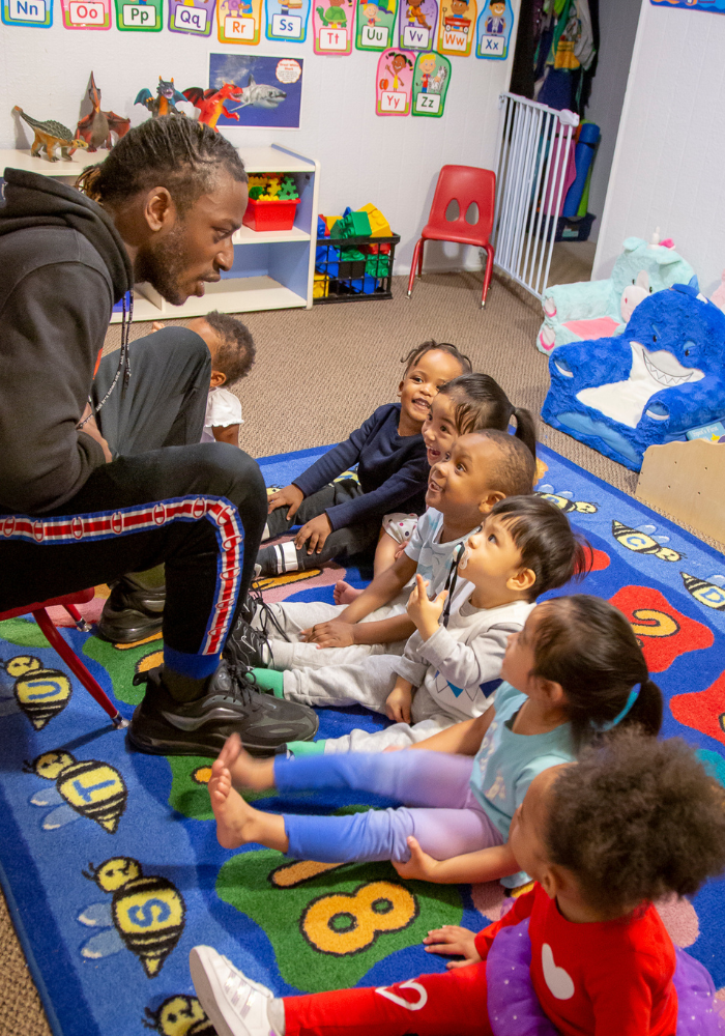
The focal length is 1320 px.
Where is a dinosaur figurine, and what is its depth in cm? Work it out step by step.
Pixel: (100, 123)
Opposite edges: (91, 73), (109, 150)
Size in the image = √((109 − 91)² + (150 − 73)²) = 79 px
Physical size ≈ 22.1 cm
Distance = focal length × physical size / size in the image = 1320 × 22.1 / 79 = 369.3 cm
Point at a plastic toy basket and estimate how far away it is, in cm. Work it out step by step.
Pixel: (353, 268)
Opposite edges: (315, 281), (395, 254)
Size in the image = √((395 − 315)² + (281 − 254)²) = 84 px
Physical size ≈ 26.7 cm
Distance = focal length × physical size / size in the image = 1320 × 26.7 / 84 = 419.6 cm
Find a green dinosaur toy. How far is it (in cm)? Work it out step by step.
Pixel: (51, 137)
Opposite edges: (12, 110), (87, 149)
Size in the image = √((87 − 12)² + (149 − 110)²) = 85 px
Physical size ≈ 22.8 cm
Distance = focal length × physical size / size in the image = 1320 × 22.8 / 85 = 354.1 cm
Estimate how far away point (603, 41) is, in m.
4.777
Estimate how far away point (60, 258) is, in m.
2.041
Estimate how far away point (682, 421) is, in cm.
315.7
